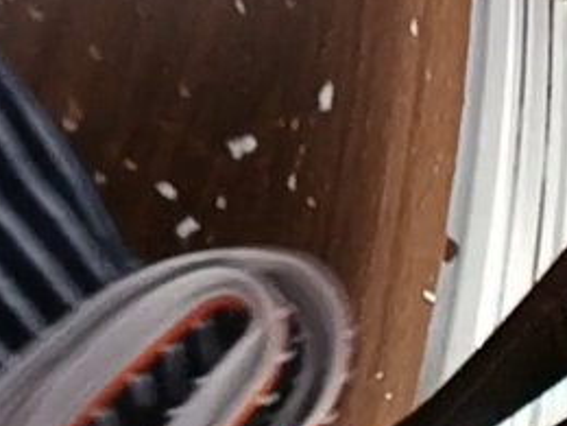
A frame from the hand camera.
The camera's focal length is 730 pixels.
* **less depth (the spot at pixel (105, 289) vs the spot at pixel (201, 125)):** the spot at pixel (105, 289)
* **the spot at pixel (164, 278) or the spot at pixel (437, 350) farther away:** the spot at pixel (437, 350)
* **distance camera to the spot at pixel (354, 95):** 18 cm
* **the spot at pixel (520, 311) depth estimate:** 13 cm
* **dist the spot at pixel (201, 125) to the spot at pixel (105, 289):** 4 cm
* **range to the spot at pixel (70, 230):** 11 cm
* **the spot at pixel (70, 230) to the spot at pixel (437, 350) straight line:** 14 cm
